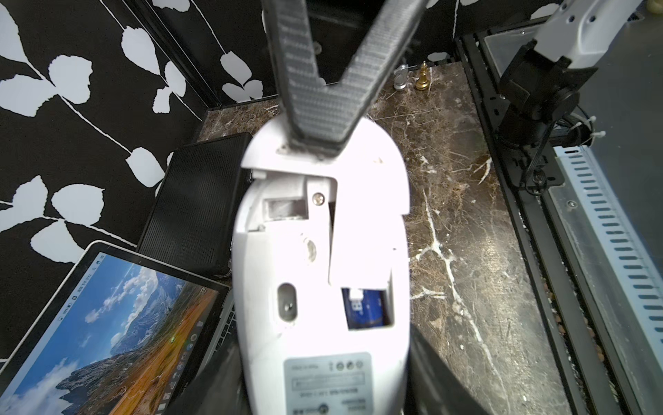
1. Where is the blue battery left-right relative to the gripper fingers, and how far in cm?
right: 1.2 centimeters
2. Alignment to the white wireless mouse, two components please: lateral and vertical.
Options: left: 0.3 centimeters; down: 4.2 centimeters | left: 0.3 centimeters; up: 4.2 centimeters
left: 0.3 centimeters; up: 4.2 centimeters
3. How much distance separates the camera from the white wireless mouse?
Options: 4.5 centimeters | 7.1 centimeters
7.1 centimeters
